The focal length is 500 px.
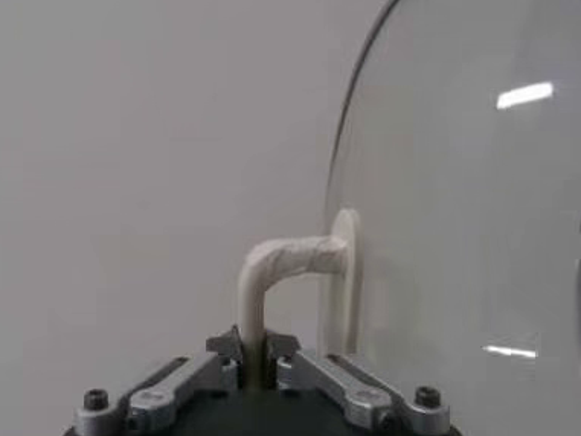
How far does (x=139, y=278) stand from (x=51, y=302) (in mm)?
114

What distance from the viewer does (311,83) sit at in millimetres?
554

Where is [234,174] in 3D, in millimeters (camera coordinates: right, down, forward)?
(-63, -47, 548)

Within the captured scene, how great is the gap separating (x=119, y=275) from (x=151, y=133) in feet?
0.54

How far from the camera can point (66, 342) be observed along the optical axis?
540 mm

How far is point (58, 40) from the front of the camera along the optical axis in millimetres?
582

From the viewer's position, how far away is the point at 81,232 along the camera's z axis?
1.820 ft

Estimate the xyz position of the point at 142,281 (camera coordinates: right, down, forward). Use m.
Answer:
(-0.165, 0.070, 0.542)

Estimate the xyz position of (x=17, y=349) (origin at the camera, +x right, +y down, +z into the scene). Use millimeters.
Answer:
(-319, 154, 545)

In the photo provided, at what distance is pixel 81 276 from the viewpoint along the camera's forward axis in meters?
0.55

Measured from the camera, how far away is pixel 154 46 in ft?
1.88

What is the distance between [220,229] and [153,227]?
0.08 metres

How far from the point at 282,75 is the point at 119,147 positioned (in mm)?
202

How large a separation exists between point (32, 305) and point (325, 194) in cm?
36.0

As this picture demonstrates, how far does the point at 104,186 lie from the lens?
1.833ft

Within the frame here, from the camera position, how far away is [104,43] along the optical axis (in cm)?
57.6

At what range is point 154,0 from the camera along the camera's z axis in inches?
22.72

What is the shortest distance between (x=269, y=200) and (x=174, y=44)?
0.21m
